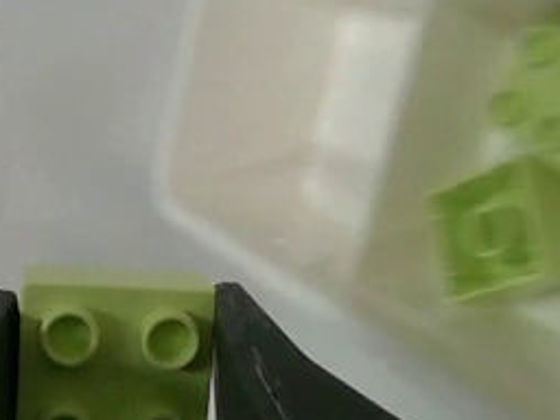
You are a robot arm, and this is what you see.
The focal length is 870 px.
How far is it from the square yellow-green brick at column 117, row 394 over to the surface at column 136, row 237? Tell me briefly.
approx 31.8 cm
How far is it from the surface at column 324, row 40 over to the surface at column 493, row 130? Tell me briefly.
approx 8.6 cm
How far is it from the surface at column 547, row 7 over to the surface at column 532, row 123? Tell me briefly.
approx 2.9 cm
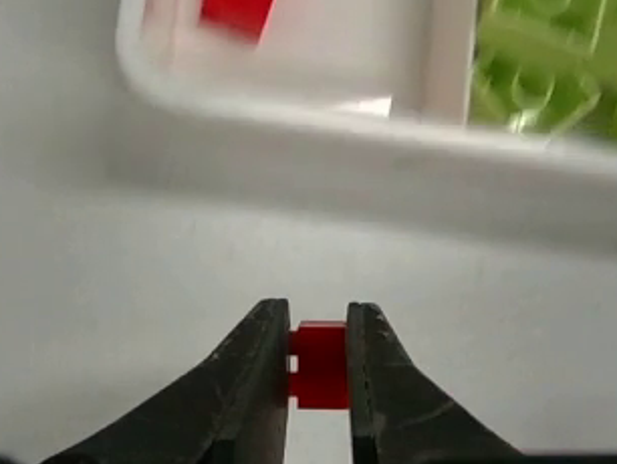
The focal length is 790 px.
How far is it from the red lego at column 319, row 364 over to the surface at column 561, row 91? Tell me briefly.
approx 13.2 cm
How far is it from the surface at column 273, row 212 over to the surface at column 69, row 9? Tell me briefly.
approx 8.4 cm
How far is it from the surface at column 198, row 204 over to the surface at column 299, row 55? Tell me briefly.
approx 5.5 cm
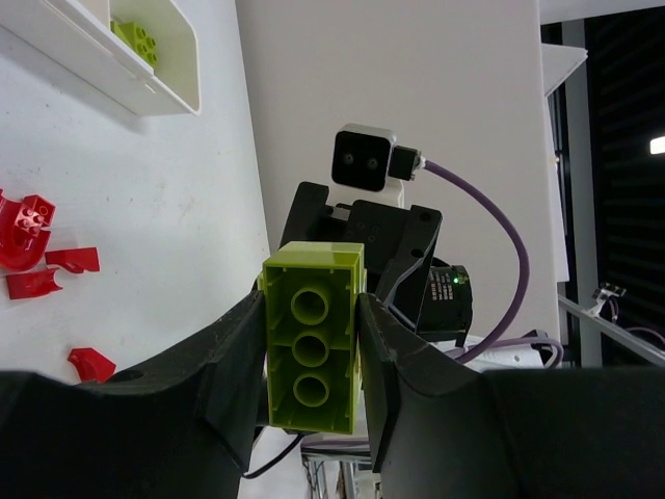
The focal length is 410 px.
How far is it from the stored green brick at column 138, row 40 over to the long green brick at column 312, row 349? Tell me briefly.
approx 38.2 cm
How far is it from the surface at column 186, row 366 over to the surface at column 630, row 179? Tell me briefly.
approx 375.9 cm
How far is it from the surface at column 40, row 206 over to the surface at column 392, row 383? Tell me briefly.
approx 28.8 cm
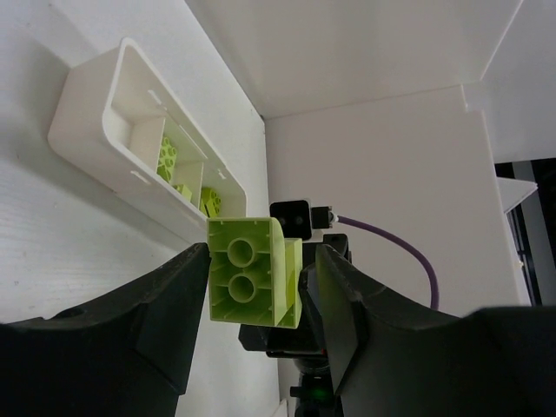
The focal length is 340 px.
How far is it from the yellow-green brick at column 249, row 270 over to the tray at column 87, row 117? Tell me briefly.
approx 17.1 cm
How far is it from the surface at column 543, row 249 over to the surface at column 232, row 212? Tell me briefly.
approx 371.4 cm
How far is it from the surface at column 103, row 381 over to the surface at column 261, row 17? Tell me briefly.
approx 64.1 cm
